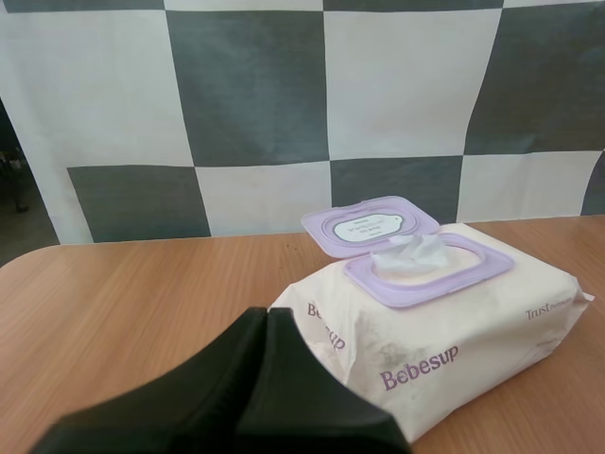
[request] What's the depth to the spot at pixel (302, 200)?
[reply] around 17.3 inches
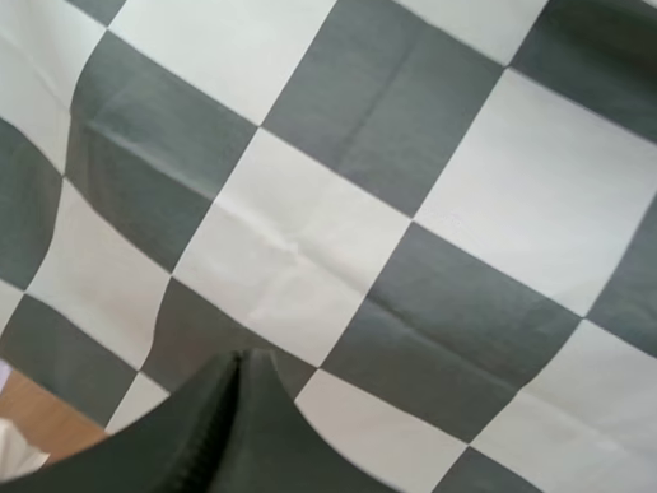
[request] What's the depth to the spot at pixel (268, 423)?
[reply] around 3.1 inches
